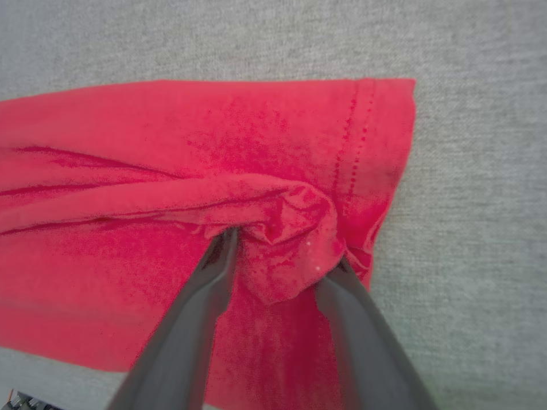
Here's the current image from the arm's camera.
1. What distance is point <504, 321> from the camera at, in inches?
3.4 inches
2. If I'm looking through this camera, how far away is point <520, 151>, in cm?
8.6 centimeters
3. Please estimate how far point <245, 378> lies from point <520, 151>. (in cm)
12.9 centimeters
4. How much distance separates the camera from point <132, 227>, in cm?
13.1 centimeters
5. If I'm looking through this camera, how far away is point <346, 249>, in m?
0.099 meters
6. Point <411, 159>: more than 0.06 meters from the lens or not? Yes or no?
yes
